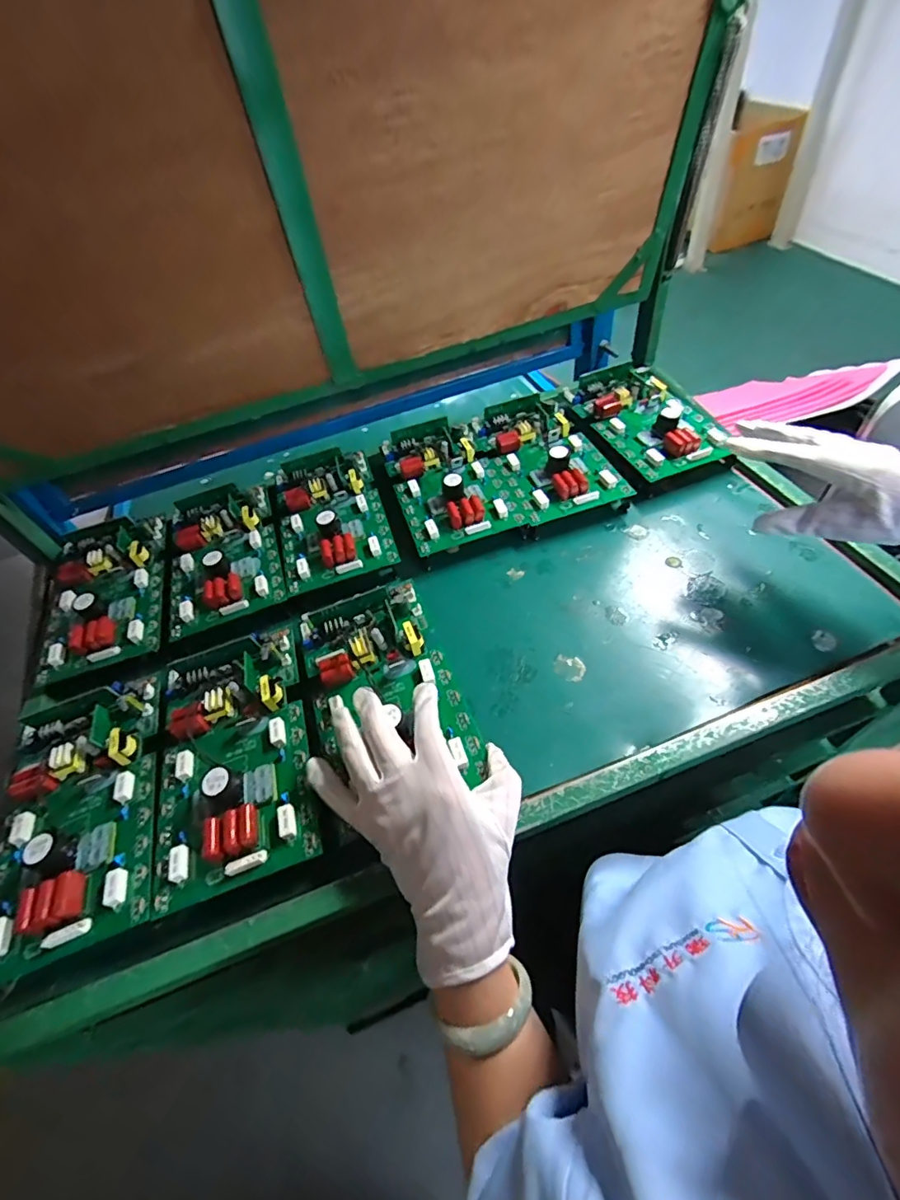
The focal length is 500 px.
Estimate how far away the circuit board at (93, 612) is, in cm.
56.6
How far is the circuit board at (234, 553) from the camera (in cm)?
58.2
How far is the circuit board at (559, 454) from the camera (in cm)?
61.2
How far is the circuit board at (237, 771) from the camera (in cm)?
42.3
